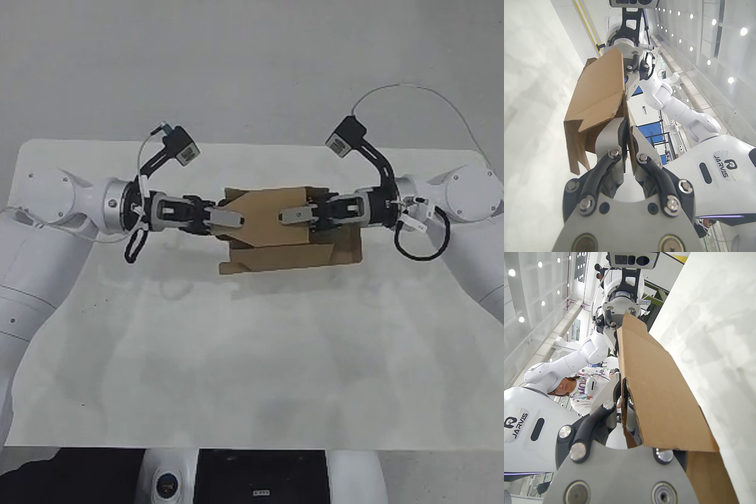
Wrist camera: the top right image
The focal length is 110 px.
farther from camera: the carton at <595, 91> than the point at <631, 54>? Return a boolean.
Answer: False
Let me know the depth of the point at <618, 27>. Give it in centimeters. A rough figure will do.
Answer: 23 cm.
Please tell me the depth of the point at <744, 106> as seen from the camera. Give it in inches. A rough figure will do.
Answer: 131 in.
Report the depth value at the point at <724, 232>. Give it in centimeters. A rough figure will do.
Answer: 368 cm.
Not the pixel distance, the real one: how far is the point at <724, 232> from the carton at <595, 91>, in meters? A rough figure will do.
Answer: 6.34 m.
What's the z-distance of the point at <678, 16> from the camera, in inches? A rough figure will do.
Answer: 192 in.
